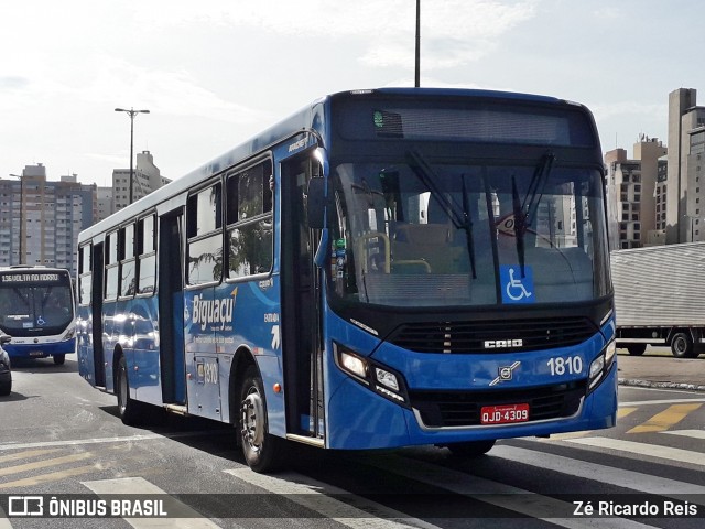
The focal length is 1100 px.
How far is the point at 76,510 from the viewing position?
26.6ft

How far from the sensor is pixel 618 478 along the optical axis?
356 inches

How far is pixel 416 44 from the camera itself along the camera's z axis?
26.1m

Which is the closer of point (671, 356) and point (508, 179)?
point (508, 179)

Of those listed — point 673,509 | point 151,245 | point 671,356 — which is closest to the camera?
point 673,509

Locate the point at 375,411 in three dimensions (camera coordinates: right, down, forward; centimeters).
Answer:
(16, 104, 775)

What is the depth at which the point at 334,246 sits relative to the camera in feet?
26.5

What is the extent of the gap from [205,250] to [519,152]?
410cm

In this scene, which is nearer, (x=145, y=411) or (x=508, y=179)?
(x=508, y=179)

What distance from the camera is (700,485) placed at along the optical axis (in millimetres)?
8609

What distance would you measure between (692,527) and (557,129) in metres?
3.26

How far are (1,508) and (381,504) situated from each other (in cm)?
285

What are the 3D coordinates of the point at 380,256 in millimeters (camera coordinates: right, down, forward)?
(203, -60, 7934)

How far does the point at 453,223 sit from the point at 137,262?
25.3 ft

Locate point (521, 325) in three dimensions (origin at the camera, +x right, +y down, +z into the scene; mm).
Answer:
(1229, 444, 7996)

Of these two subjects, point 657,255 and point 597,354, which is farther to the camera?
point 657,255

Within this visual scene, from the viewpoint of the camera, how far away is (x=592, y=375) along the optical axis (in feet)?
27.2

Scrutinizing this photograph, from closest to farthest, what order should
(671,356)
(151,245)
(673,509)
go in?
(673,509)
(151,245)
(671,356)

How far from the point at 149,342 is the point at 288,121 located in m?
5.57

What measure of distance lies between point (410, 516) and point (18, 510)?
2.92 metres

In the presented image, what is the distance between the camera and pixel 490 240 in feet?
26.5

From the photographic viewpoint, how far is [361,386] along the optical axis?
307 inches

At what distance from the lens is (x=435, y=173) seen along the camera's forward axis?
8164mm
